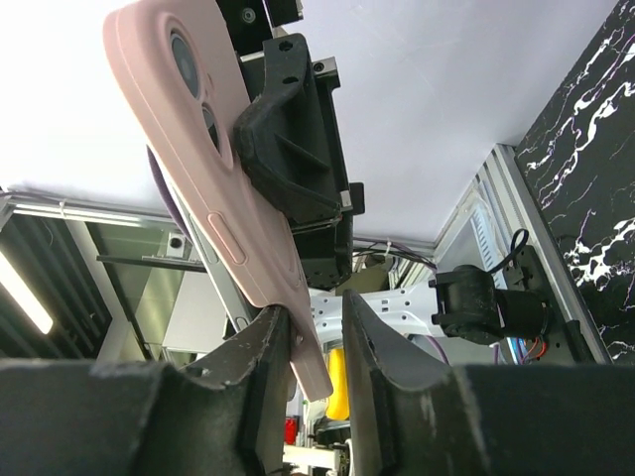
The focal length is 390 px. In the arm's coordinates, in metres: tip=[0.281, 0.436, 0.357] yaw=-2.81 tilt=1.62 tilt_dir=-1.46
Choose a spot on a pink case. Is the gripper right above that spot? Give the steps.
Pink case: at (248, 232)
Going straight down, the gripper lands: right of the picture
Offset right in the picture: about 0.038 m, after correcting for the viewing angle (in raw pixels, the point is left of the landing spot)
Offset up in the picture: about -0.021 m
Picture right, in the arm's axes = (cos(yaw), sin(yaw)) = (cos(-2.81), sin(-2.81)) = (-0.946, -0.326)
Picture up, in the arm's axes = (-sin(yaw), cos(yaw)) = (0.326, -0.946)
Move = offset right * picture right + offset up * picture up = 0.038 * (-0.946, -0.326) + (-0.021) * (0.326, -0.946) = (-0.043, 0.007) m
New position = tip + move = (0.281, 0.436) + (-0.043, 0.007) = (0.238, 0.443) m
Length of the move = sqrt((-0.043)^2 + 0.007^2) = 0.044 m
Lined up (within 0.02 m)? 0.044 >= 0.02, so no
